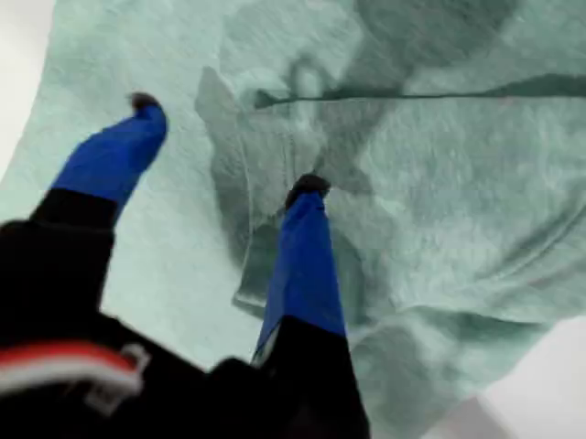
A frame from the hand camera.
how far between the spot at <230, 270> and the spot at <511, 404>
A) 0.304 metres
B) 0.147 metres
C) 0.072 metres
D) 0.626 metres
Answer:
B
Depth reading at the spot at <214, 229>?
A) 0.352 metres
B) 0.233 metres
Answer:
B
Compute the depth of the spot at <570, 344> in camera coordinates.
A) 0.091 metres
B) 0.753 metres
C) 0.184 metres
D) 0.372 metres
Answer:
C
